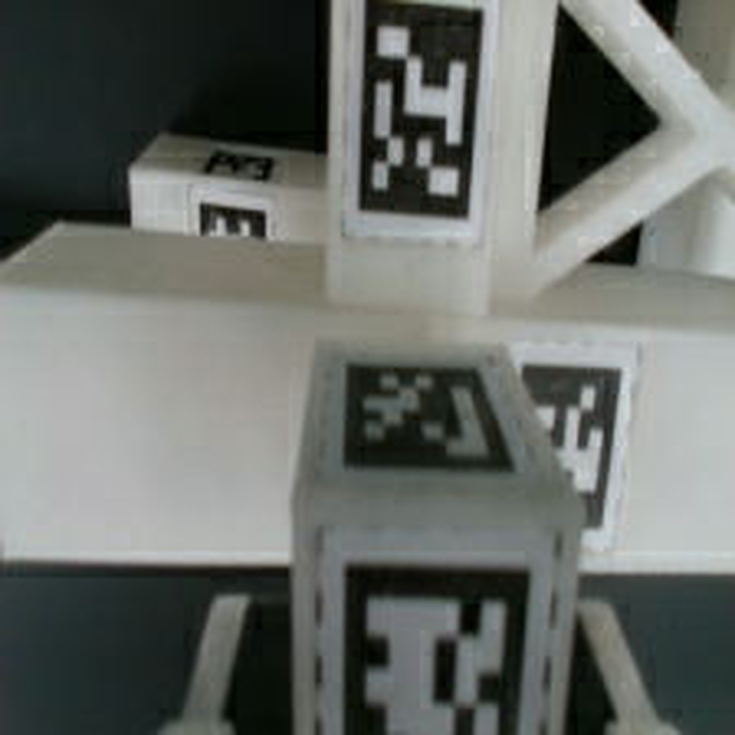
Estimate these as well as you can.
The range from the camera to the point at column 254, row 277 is 10.3 centimetres.
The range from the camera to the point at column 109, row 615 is 21.5 centimetres.
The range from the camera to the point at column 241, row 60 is 17.9 centimetres.
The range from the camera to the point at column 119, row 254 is 10.5 centimetres.
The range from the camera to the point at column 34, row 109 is 17.8 centimetres.
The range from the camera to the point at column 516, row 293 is 10.6 centimetres.
